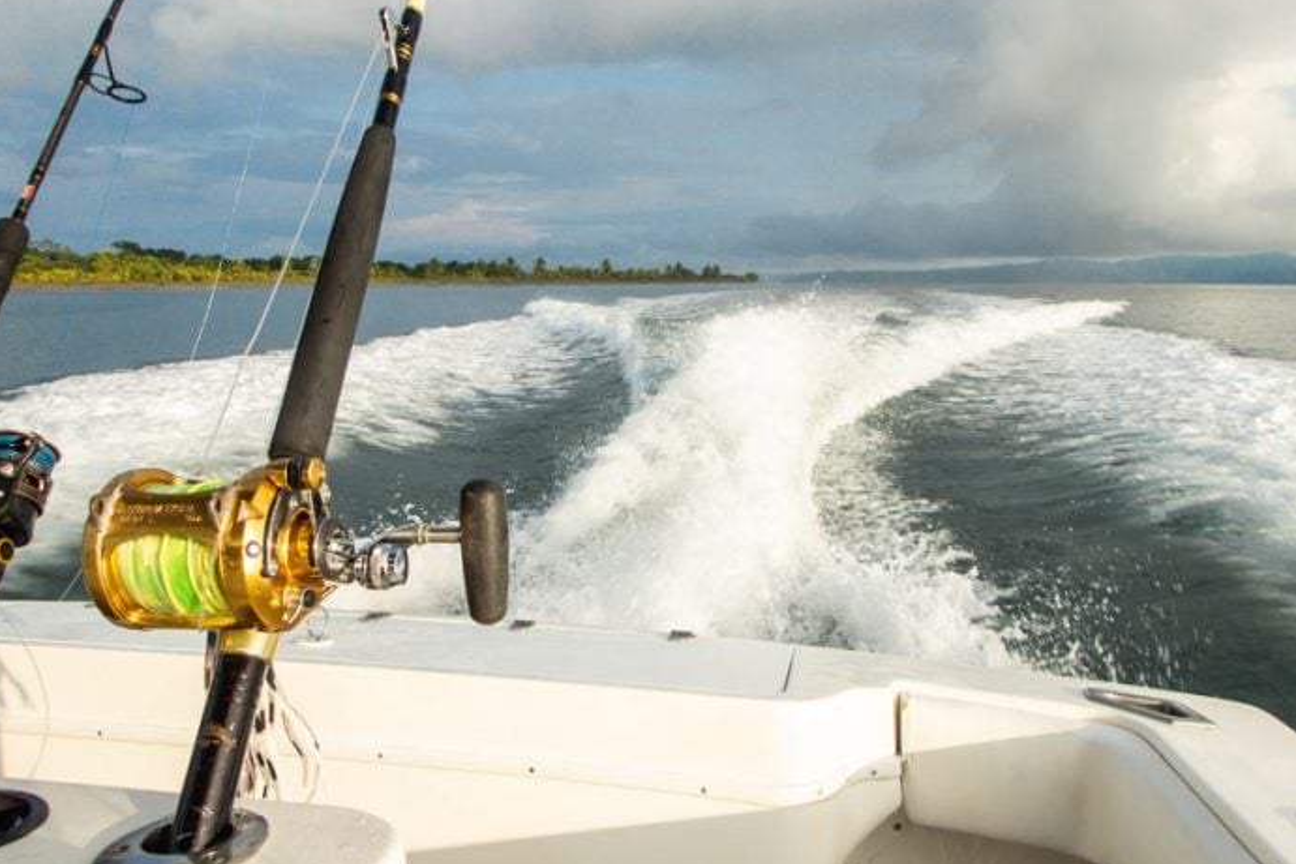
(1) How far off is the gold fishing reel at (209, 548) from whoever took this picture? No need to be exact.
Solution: 69 cm.
